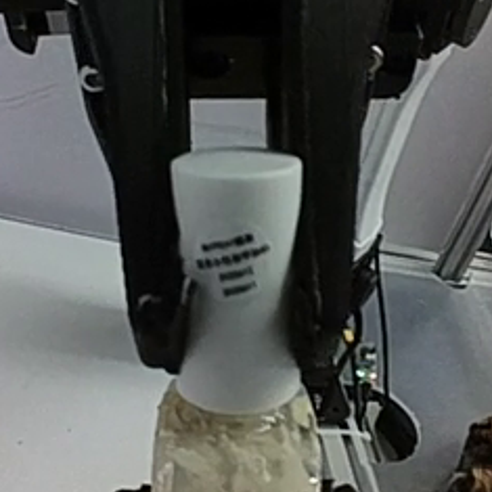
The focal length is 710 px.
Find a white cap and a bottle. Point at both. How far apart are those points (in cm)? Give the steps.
White cap: pixel (237, 195), depth ≈ 7.7 cm
Bottle: pixel (237, 476), depth ≈ 7.5 cm
Offset across the image ≈ 3.2 cm
Depth offset = 7.7 − 7.5 = 0.2 cm
Total distance = √(offset across the image² + depth offset²) = √(3.2² + 0.2²) = 3.2 cm
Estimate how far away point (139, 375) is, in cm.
59.5
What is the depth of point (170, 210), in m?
0.083
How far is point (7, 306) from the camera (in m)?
0.618
